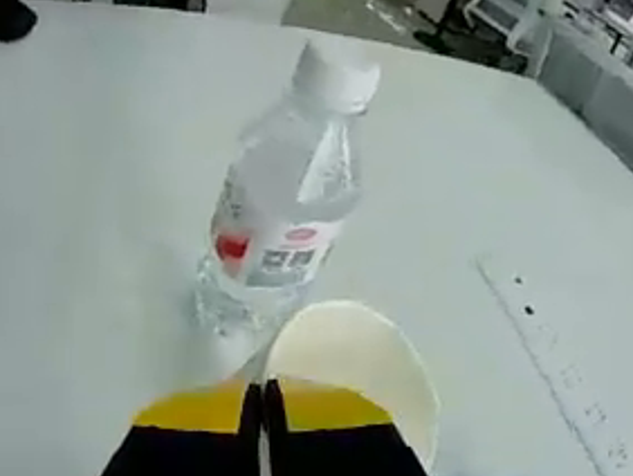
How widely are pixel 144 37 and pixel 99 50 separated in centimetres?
7.5

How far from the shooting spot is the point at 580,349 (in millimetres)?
402

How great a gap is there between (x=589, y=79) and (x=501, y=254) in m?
0.695

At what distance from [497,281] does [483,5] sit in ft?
9.137

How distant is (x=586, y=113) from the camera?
0.915 meters

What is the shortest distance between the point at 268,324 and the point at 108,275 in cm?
10.9

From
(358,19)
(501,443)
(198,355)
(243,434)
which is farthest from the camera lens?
(358,19)

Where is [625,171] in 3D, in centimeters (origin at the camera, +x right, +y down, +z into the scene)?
(63.7, -10.8, 82.0)

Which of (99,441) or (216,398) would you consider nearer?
(216,398)

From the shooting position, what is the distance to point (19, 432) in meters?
0.198

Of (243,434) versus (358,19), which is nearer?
(243,434)

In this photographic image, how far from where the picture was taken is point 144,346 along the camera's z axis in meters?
0.264

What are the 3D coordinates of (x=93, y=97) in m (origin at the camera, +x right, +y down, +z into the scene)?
(-0.211, -0.130, 0.401)

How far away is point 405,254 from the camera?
0.406 m

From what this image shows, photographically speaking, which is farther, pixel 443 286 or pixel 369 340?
pixel 443 286

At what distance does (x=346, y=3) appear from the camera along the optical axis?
3336mm

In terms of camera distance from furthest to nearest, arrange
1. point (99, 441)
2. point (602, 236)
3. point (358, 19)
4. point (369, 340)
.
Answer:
point (358, 19), point (602, 236), point (99, 441), point (369, 340)

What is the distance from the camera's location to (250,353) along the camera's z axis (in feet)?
0.953

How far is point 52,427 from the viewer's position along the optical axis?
0.685ft

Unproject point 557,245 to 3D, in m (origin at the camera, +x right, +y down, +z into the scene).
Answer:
(0.285, 0.017, 0.511)

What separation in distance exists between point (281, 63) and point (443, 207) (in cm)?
27.8

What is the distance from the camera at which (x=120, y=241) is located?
308 millimetres

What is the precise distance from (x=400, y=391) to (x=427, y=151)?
1.374ft
